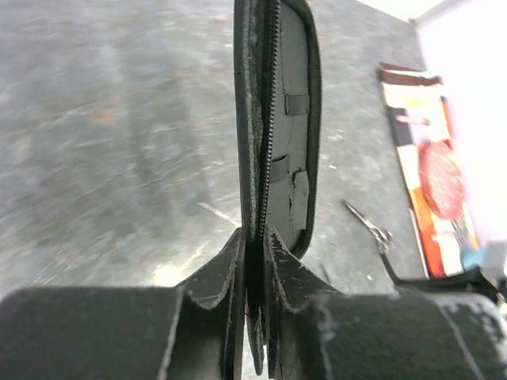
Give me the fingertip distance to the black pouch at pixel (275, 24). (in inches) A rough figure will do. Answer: 4 inches
